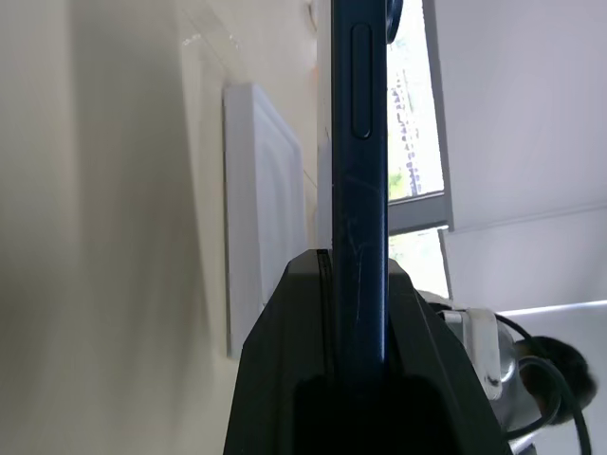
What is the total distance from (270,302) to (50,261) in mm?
83

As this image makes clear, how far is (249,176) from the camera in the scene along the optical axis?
0.25m

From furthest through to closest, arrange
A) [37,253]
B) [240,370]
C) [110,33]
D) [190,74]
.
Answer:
[190,74]
[110,33]
[37,253]
[240,370]

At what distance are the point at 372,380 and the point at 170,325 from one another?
0.398 ft

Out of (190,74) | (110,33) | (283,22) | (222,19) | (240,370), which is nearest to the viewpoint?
(240,370)

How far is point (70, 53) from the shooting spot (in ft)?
0.44

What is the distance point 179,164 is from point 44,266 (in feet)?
0.29

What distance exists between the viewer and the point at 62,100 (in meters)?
0.13

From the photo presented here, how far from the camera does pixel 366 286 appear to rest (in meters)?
0.06

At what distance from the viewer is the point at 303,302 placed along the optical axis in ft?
0.23

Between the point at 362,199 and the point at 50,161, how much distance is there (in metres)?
0.11

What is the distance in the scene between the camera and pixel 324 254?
0.09 metres

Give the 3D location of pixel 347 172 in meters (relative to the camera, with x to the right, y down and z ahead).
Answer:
(0.008, -0.010, 0.064)

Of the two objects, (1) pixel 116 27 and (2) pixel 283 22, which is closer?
(1) pixel 116 27

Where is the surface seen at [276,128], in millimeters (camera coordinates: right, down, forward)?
(-22, -84, 311)

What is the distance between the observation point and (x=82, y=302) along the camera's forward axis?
0.400 feet

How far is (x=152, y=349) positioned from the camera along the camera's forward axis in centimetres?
14.7

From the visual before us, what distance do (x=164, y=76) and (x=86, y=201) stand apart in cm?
8.9

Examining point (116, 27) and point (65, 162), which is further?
point (116, 27)

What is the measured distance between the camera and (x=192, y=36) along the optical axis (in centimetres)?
21.9

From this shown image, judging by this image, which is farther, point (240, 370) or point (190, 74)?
point (190, 74)

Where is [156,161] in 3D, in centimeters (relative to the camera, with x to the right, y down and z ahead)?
(-6.7, -3.1, 17.0)
